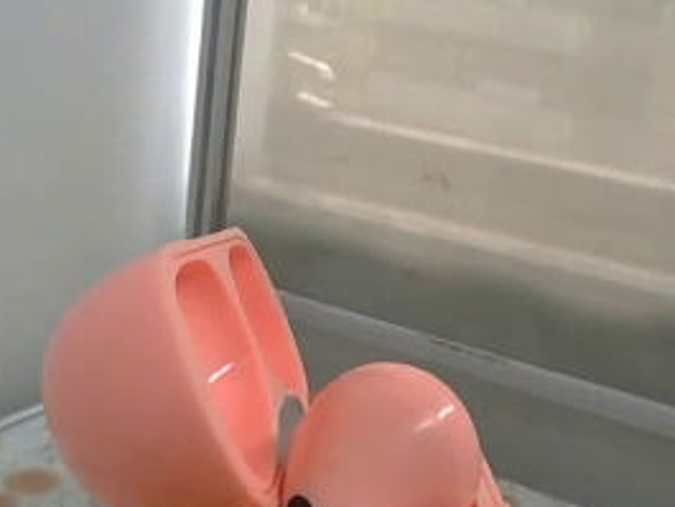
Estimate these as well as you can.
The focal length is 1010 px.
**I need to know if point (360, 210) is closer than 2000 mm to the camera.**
Yes

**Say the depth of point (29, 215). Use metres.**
0.872 m

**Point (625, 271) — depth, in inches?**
34.6 in

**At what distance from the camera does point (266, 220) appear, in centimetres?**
105.6 cm

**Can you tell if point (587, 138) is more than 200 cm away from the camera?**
No

